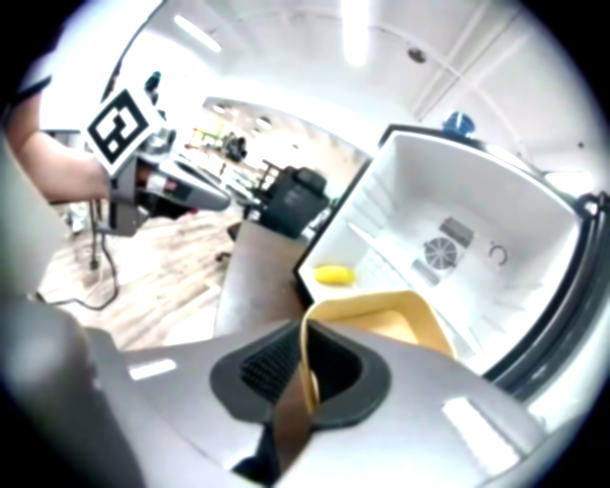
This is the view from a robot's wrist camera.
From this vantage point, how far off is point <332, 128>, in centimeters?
224
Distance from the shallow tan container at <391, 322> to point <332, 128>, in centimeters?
312
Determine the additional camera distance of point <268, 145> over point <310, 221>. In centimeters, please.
268
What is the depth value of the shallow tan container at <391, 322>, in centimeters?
14
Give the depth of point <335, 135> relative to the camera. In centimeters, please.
233
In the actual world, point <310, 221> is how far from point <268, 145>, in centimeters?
420
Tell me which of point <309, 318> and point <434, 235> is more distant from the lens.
point <434, 235>
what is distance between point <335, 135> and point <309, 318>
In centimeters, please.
315
